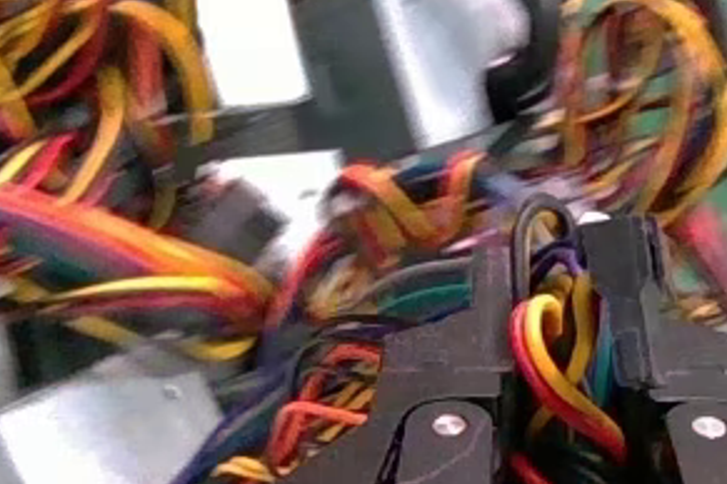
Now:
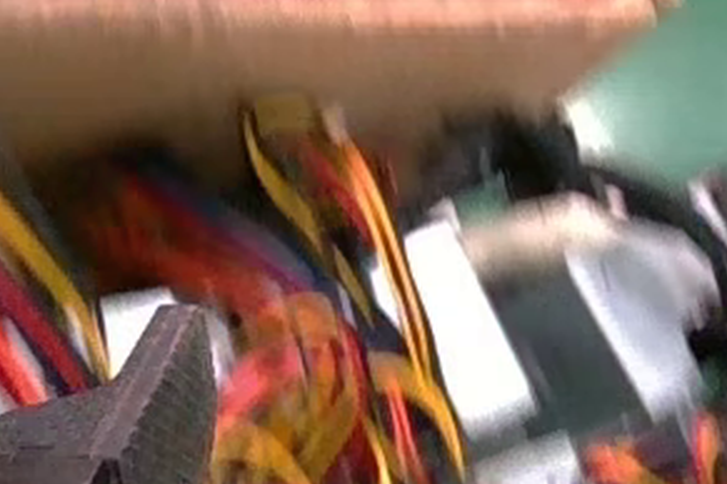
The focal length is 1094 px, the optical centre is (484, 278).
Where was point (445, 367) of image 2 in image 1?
[213, 37]
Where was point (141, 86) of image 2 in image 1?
out of view
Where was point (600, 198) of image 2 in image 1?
out of view
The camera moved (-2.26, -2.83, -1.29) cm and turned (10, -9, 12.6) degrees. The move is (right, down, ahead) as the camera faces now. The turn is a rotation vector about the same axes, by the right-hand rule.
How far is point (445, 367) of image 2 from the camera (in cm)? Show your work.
Same point in image 1: (213, 37)
Lens distortion: small
Without the rotation = (213, 37) rotated by (-10, 9, -12.6) degrees = (369, 278)
Disparity in y = 278 - 367 = -89 px
Pixels from centre = 278 - 278 = 0 px
Depth = (focal length · move down - pixels from centre · move ahead) / disparity = (1094 · (-2.83) - 0 · (-1.29)) / (-89) = (-3096.02 - 0) / (-89) = -3096.02 / (-89) = 34.8 cm
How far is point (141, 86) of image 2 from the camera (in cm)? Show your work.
Same point in image 1: out of view, so can't triangulate
Depth ≈ 31.8 cm
